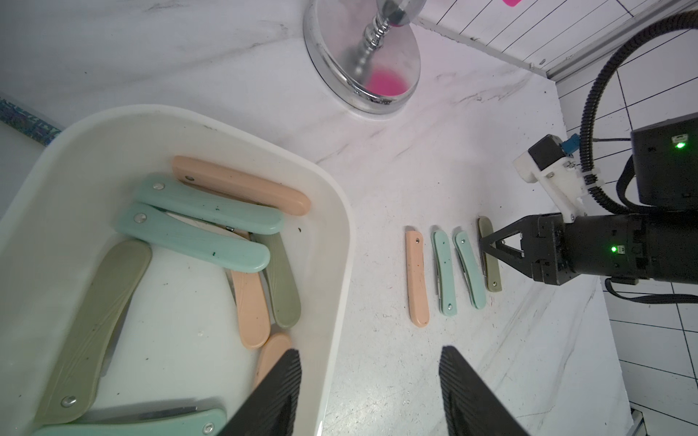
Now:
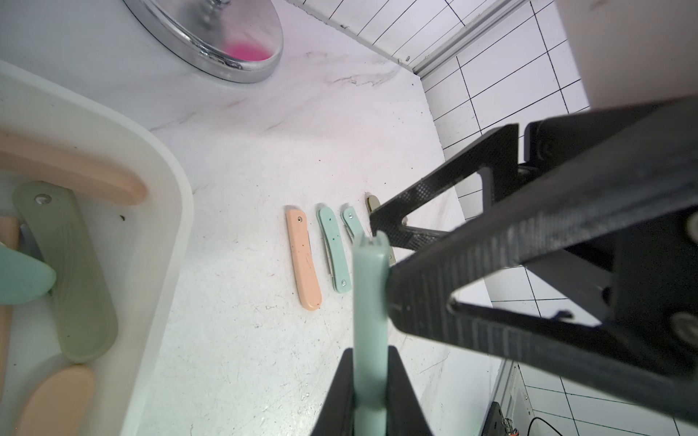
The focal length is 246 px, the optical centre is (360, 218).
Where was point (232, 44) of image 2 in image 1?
[380, 83]
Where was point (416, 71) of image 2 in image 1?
[550, 75]
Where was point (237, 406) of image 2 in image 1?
[356, 391]
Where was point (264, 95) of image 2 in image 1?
[397, 122]
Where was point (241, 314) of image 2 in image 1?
[365, 317]
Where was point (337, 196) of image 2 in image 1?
[451, 219]
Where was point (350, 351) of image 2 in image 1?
moved
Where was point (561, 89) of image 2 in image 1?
out of view
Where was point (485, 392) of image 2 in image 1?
out of view
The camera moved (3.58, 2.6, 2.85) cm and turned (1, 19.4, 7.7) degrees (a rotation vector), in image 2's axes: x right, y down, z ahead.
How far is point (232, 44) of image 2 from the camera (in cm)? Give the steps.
Same point in image 1: (380, 83)
Lens distortion: small, but non-square pixels can throw off triangulation
Depth by eye ≈ 24.0 cm
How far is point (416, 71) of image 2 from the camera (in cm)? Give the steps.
Same point in image 1: (550, 75)
Lens distortion: small, but non-square pixels can throw off triangulation
Depth by eye ≈ 69.5 cm
